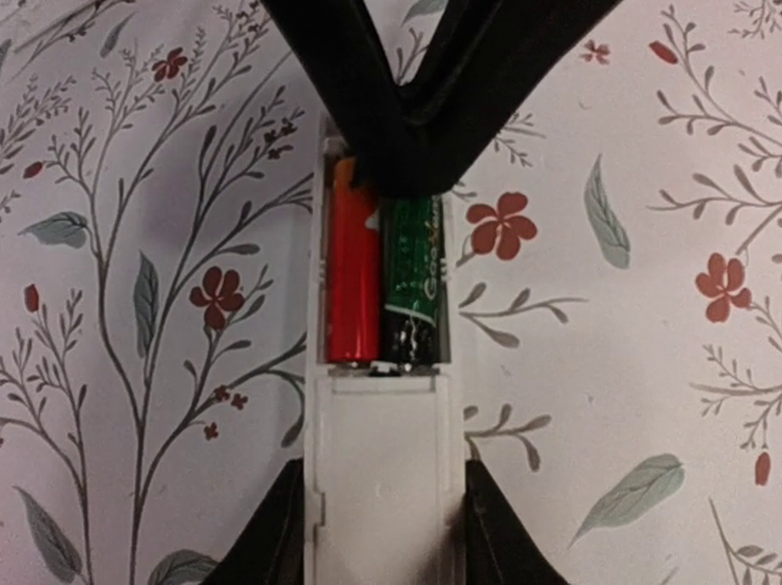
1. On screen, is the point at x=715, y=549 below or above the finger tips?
below
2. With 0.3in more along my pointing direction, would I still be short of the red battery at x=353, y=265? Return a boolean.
true
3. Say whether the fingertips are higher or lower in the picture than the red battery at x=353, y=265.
lower
